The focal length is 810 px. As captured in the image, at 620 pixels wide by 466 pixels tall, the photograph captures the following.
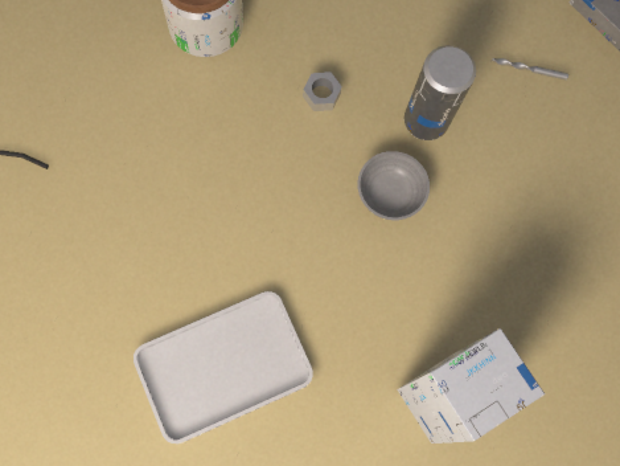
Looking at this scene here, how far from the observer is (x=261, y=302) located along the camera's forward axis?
88.0 cm

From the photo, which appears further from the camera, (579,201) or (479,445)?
(579,201)

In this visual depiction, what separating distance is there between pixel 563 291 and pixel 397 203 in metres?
0.207

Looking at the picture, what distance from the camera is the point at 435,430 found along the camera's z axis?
795 millimetres

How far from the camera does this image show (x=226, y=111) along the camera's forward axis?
3.081 feet

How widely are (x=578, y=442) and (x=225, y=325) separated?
1.286ft

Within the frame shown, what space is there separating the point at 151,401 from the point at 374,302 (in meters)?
0.260

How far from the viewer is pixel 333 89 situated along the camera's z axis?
0.930 metres

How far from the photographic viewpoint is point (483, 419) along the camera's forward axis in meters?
0.677

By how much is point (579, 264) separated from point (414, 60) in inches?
11.87

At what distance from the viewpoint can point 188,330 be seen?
867 millimetres

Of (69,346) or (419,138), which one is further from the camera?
(419,138)

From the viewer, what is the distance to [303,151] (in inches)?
36.63

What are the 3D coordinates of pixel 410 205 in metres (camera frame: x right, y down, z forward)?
(0.112, -0.030, 0.910)

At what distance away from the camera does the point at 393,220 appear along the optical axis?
2.998ft

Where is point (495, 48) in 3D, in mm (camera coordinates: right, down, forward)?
(220, -219, 975)
